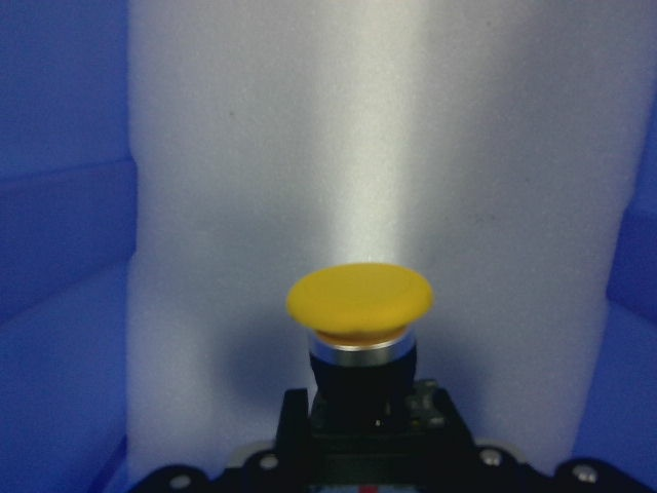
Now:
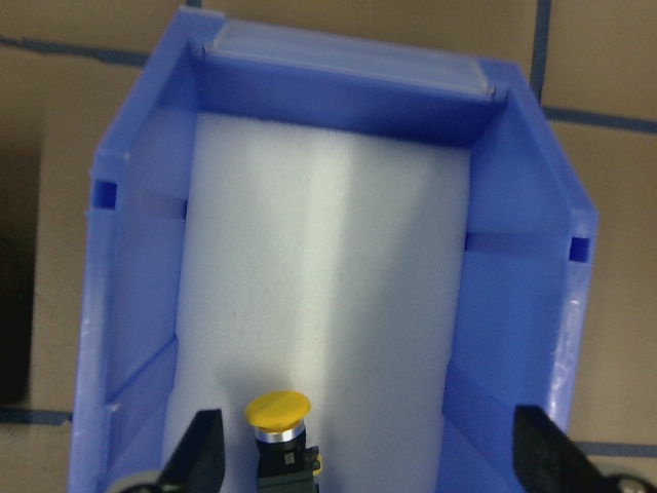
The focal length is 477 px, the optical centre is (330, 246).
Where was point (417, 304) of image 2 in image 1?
[577, 94]
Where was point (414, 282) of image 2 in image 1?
[574, 50]
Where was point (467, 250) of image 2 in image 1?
out of view
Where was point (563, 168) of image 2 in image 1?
out of view
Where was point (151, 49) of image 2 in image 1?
out of view
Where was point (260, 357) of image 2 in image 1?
[282, 196]
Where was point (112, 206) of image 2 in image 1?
out of view
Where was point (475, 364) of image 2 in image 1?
out of view
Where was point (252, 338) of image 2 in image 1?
[266, 160]
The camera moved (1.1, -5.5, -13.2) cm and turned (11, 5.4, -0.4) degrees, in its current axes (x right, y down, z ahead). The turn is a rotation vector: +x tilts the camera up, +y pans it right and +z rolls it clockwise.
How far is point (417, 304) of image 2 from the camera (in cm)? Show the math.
Match in image 1: (577, 94)
Lens distortion: small
Corrected for the turn = (577, 94) rotated by (-11, -5.4, 0.4) degrees = (515, 196)
Disparity in y = 196 − 304 = -108 px
Pixels from centre = 196 − 246 = -50 px
Depth = (focal length × move down − pixels from centre × move ahead) / disparity = (477 × (-5.5) − (-50) × (-13.2)) / (-108) = (-2623.5 − 660) / (-108) = -3283.5 / (-108) = 30.4 cm
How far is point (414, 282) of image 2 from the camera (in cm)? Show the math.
Match in image 1: (574, 50)
Lens distortion: small
Corrected for the turn = (574, 50) rotated by (-11, -5.4, 0.4) degrees = (509, 157)
Disparity in y = 157 − 282 = -125 px
Pixels from centre = 157 − 246 = -89 px
Depth = (focal length × move down − pixels from centre × move ahead) / disparity = (477 × (-5.5) − (-89) × (-13.2)) / (-125) = (-2623.5 − 1174.8) / (-125) = -3798.3 / (-125) = 30.4 cm
